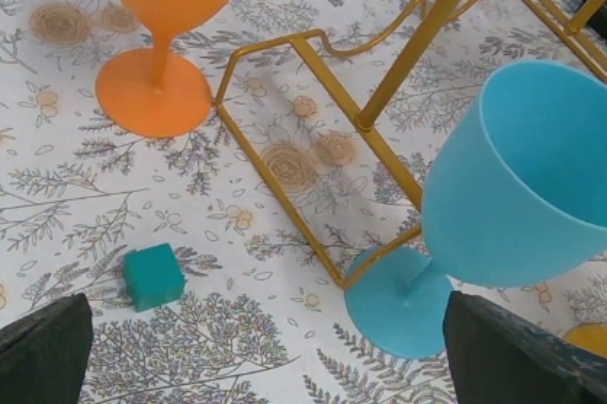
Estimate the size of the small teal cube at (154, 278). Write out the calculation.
Physical span ≈ 3.1 cm
Edge pixels: (145, 249), (162, 304)
Span in pixels = sqrt((162 - 145)^2 + (304 - 249)^2) = 58 px
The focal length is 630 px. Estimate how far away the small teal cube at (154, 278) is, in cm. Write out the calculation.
Depth = focal length * physical span / span in pixels = 630 * 3.1 / 58 = 33.7 cm
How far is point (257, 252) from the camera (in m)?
0.375
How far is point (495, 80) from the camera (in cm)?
25.5
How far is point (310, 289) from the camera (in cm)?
37.2
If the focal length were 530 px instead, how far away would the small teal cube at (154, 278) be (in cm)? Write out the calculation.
Depth = focal length * physical span / span in pixels = 530 * 3.1 / 58 = 28.3 cm
